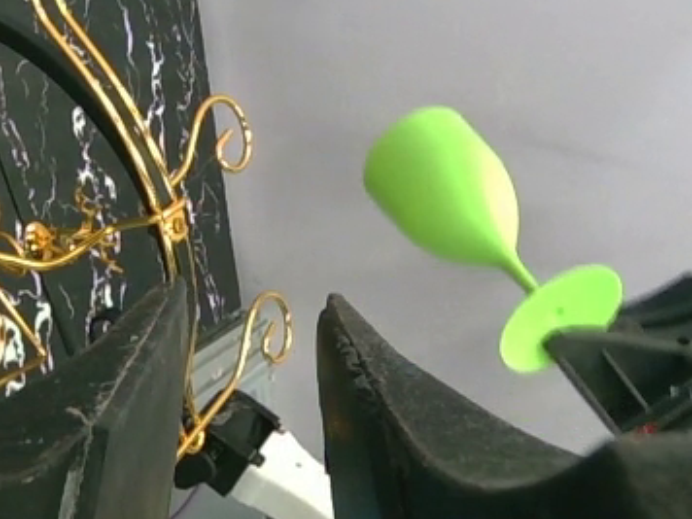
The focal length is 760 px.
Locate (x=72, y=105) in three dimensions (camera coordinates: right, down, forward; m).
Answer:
(-0.257, -0.144, 0.688)

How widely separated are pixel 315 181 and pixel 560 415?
15.13 inches

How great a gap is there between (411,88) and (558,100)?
15.8 centimetres

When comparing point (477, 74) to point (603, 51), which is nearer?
point (603, 51)

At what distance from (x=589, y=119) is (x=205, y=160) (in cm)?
42.9

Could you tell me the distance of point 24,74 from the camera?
2.063 ft

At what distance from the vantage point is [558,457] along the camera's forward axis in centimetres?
7.3

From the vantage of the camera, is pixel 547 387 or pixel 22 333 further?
pixel 547 387

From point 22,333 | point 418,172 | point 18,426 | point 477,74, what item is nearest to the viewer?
point 18,426

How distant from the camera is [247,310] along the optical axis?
100.4cm

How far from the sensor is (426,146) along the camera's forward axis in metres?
0.461

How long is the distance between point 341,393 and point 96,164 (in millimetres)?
668

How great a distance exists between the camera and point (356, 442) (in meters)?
0.090

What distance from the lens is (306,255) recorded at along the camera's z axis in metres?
0.961

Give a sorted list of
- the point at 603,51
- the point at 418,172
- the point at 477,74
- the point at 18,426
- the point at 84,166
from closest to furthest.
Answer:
the point at 18,426 → the point at 418,172 → the point at 84,166 → the point at 603,51 → the point at 477,74

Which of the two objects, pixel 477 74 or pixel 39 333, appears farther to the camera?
pixel 477 74

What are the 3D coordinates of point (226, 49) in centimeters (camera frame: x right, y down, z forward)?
(-14.8, -26.1, 92.2)

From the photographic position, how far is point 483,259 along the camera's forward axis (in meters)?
0.458

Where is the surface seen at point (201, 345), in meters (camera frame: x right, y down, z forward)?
(-0.170, 0.100, 0.889)

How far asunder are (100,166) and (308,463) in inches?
13.65

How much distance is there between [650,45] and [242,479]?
1.851ft

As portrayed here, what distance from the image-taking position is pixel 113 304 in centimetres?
74.2

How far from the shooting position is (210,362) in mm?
907
